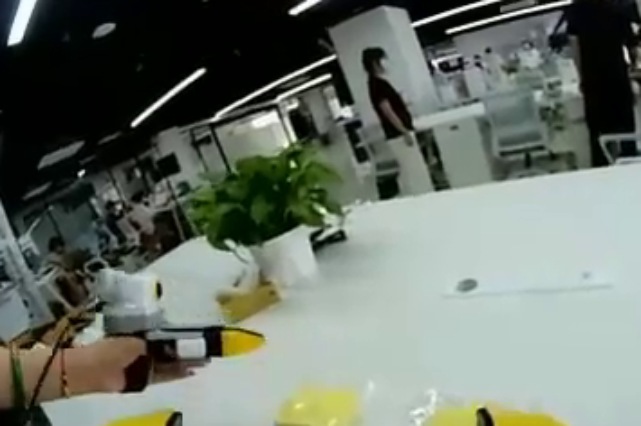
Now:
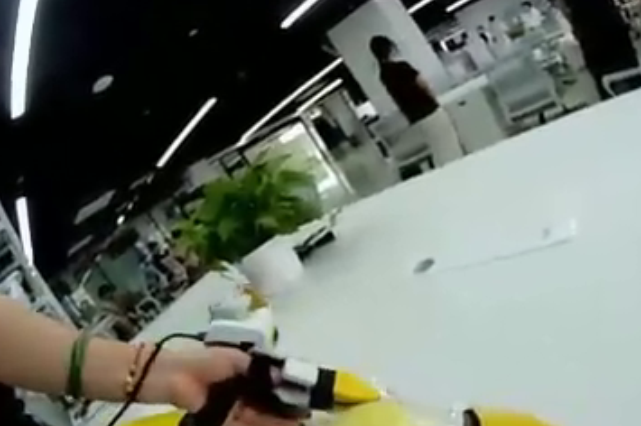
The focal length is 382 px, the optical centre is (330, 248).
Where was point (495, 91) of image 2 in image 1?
[489, 122]
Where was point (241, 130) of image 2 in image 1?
[218, 106]
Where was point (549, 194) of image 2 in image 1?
[581, 241]
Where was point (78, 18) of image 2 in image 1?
out of view
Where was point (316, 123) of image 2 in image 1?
[292, 114]
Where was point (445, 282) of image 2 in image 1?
[494, 304]
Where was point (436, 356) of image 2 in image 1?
[505, 371]
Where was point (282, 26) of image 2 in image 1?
[290, 12]
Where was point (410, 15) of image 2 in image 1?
[414, 29]
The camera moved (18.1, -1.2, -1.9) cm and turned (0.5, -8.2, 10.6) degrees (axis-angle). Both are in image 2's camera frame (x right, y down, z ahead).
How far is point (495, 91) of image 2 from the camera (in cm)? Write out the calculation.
Same point in image 1: (489, 122)
Lens distortion: too large to triangulate
Estimated depth ≈ 282.9 cm
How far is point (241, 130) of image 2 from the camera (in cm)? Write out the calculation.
Same point in image 1: (218, 106)
Lens distortion: too large to triangulate
Estimated depth ≈ 593.6 cm
